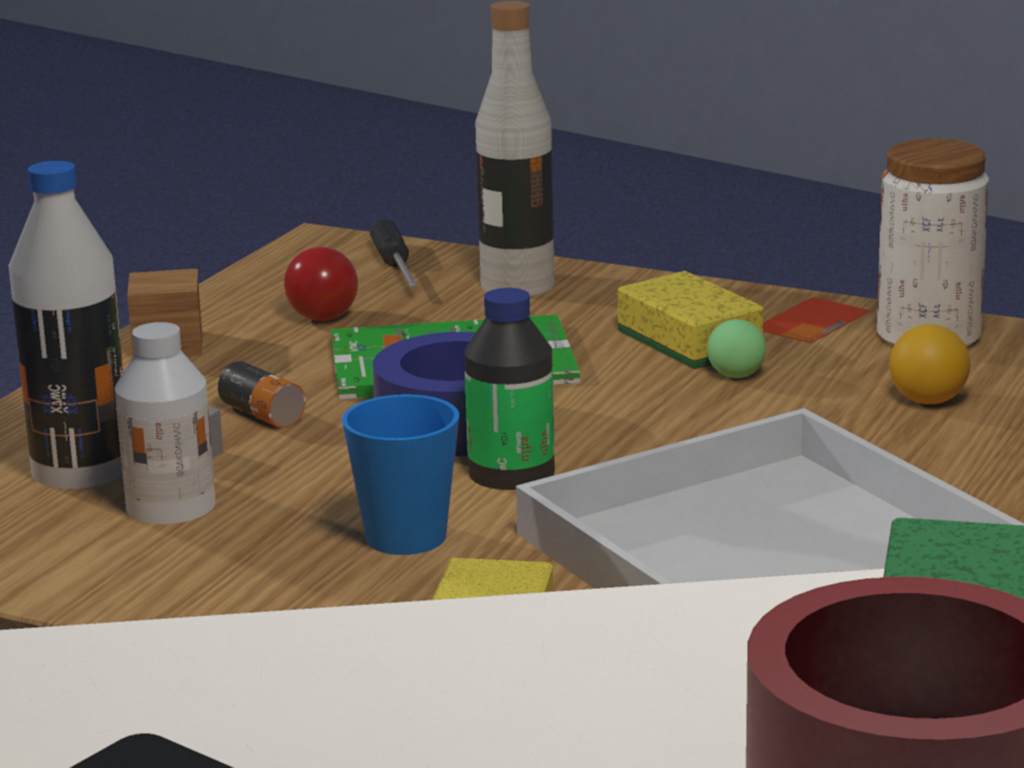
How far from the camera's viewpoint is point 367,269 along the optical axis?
202.9 centimetres

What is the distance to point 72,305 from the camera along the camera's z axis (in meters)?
1.585

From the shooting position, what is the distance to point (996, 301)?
14.240 feet

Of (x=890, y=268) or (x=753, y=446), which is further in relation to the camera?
(x=890, y=268)

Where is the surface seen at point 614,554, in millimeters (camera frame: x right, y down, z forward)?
(61, 101, 1445)

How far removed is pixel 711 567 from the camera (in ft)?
4.892

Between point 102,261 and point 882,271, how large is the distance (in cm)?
59.0

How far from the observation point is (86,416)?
1.615 m

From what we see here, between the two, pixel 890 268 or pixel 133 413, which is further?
pixel 890 268

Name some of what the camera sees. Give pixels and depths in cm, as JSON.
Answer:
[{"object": "ball", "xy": [736, 348], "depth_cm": 175.9}, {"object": "cube", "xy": [168, 304], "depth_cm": 183.6}]

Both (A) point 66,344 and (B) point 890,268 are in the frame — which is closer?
(A) point 66,344

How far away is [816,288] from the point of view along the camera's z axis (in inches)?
174.31

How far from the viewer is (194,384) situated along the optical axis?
1559 mm

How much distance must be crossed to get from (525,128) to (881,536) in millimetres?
531

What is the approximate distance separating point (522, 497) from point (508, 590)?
0.122 meters

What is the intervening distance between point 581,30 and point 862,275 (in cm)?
111.1

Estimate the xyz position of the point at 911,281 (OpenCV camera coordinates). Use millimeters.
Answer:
(295, -76, 1797)

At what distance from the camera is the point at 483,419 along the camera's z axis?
1599 millimetres
